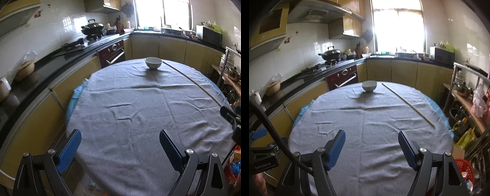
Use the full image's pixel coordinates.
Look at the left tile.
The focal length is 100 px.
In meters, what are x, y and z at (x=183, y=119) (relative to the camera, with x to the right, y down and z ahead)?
(0.230, 0.077, 0.310)

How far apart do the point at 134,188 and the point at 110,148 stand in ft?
0.461

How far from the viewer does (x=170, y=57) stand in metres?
1.308

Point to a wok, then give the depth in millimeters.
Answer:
(93,28), 889 millimeters

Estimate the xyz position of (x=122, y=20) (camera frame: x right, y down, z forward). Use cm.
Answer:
(4.2, -152.9, 156.9)

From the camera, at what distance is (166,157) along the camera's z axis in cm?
22.6

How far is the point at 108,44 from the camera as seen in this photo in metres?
0.787

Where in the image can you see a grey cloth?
(136,121)

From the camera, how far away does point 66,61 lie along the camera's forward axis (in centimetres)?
45.3

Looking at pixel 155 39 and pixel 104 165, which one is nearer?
pixel 104 165

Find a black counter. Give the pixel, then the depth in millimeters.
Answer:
(54, 60), 584 millimeters

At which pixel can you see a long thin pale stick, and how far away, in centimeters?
[195,82], 46.8 centimeters

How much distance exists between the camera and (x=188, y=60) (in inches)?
48.06

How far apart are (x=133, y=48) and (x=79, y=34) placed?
0.836 metres

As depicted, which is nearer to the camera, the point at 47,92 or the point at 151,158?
the point at 151,158

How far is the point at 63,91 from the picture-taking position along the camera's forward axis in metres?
0.443

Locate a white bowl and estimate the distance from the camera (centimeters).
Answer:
(153, 63), 56.7 centimeters

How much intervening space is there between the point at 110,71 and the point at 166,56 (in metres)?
1.123

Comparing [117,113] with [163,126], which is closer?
[163,126]

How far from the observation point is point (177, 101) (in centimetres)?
38.2

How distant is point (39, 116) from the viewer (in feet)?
1.049

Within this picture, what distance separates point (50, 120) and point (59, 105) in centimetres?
8.4
